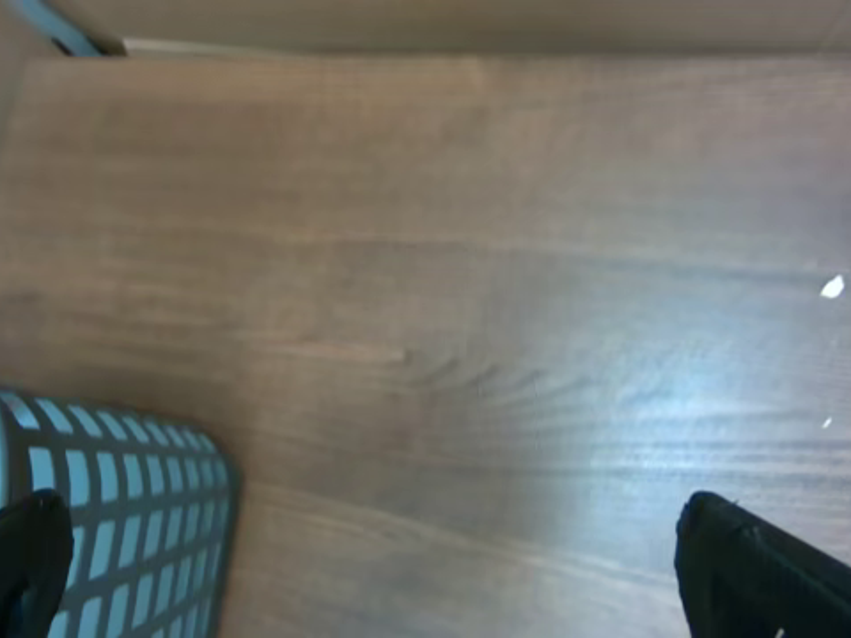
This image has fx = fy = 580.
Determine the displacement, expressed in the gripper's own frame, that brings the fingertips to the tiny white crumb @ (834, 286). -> Right: 31.1cm; down: 7.3cm; forward: 28.1cm.
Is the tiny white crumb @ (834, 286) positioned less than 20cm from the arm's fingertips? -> No.
